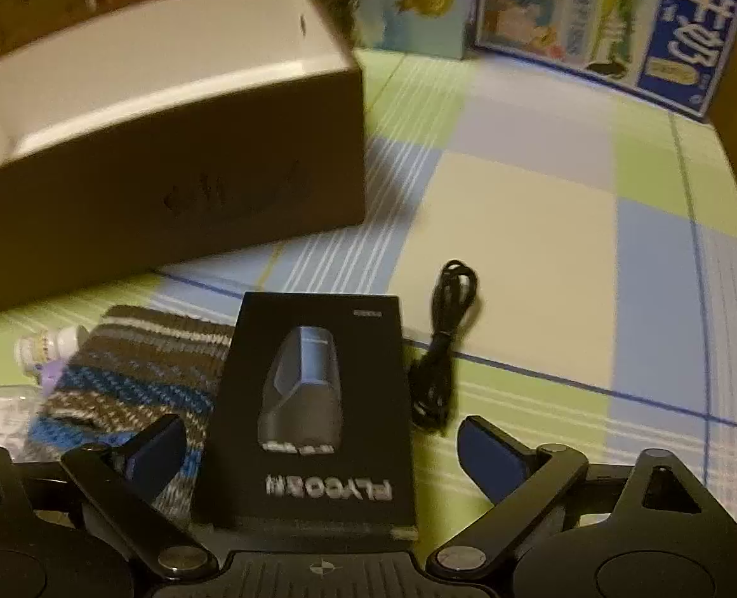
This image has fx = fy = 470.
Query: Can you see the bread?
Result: No.
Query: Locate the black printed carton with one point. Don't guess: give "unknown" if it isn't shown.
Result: x=317, y=415
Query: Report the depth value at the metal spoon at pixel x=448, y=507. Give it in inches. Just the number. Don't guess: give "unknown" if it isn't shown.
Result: unknown
